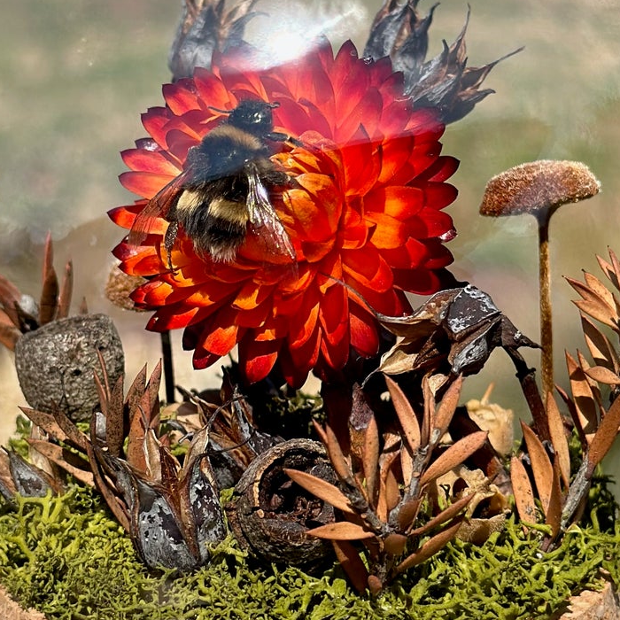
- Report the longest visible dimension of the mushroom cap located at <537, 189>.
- In real life, the mushroom cap located at <537, 189> is about 1.3 centimetres long.
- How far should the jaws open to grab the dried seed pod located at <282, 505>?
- Measured across, the dried seed pod located at <282, 505> comes to 1.4 centimetres.
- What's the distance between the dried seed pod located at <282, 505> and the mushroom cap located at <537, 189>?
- The straight-line distance between the dried seed pod located at <282, 505> and the mushroom cap located at <537, 189> is 4.5 centimetres.
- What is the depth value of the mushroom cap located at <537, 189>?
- Along the camera's viewing axis, the mushroom cap located at <537, 189> is 23.2 centimetres out.
